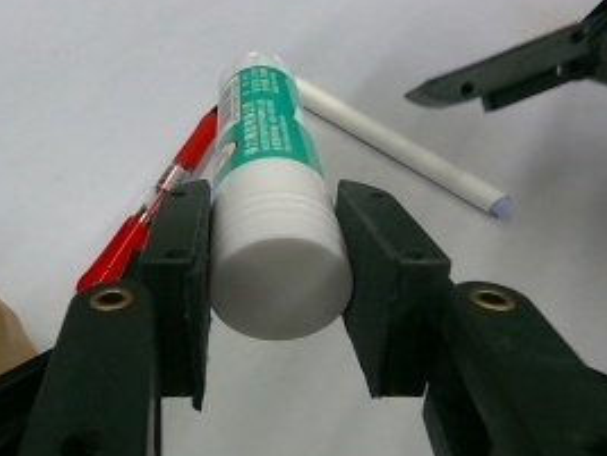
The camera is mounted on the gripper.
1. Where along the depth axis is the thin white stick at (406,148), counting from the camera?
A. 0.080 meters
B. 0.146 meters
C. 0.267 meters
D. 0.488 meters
C.
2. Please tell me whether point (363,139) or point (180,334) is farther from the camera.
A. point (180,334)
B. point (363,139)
B.
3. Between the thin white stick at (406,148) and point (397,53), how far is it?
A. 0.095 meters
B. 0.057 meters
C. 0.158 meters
A.
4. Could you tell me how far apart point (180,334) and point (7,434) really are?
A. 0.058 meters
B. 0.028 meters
B.
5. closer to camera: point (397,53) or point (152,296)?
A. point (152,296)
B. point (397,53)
A.
